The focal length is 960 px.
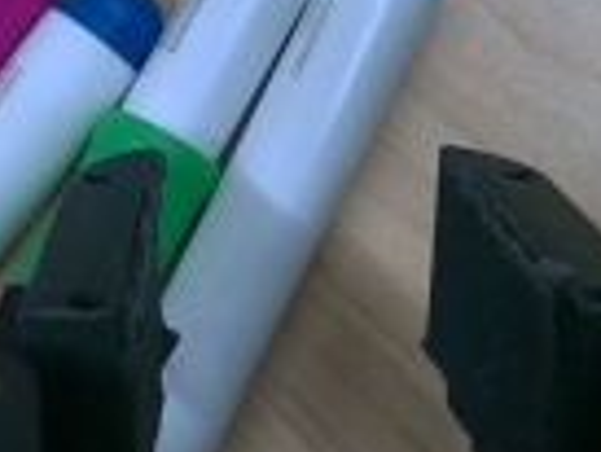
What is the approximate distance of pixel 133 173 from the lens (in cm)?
9.0

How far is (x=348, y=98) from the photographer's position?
0.389 feet

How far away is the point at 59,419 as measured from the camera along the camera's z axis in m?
0.070

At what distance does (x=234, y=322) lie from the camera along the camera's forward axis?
116 millimetres

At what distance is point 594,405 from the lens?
7.3 cm

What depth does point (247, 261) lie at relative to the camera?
11.7 cm

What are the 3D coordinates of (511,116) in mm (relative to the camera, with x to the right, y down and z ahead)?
(28, -15, 131)

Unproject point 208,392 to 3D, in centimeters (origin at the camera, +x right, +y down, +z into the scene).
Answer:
(-1.1, 2.0, 11.6)

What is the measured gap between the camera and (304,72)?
11.9 cm

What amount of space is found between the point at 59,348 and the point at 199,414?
0.160 ft

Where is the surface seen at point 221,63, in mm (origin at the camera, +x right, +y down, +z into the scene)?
(-10, -20, 119)

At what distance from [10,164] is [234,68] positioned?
31 millimetres

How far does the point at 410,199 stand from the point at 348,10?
0.027 m

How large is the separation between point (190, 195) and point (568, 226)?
0.051 meters

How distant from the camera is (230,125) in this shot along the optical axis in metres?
0.120

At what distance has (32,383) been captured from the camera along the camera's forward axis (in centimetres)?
6.7

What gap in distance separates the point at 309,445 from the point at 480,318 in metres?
0.049

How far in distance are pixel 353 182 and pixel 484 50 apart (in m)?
0.026
